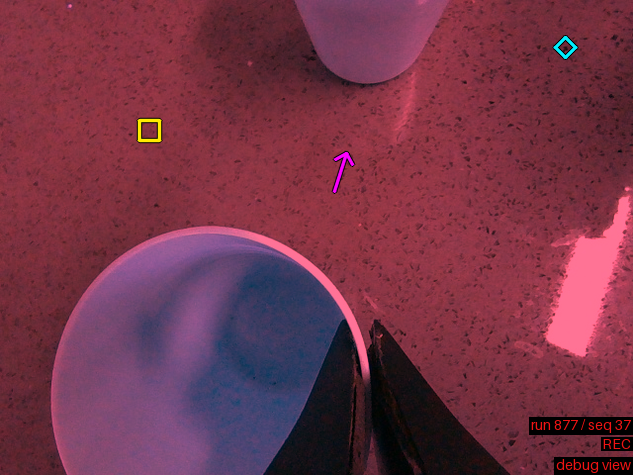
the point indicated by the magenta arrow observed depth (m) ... 0.20
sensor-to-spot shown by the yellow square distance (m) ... 0.21
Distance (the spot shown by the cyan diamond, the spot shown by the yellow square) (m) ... 0.21
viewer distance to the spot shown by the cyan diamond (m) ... 0.19
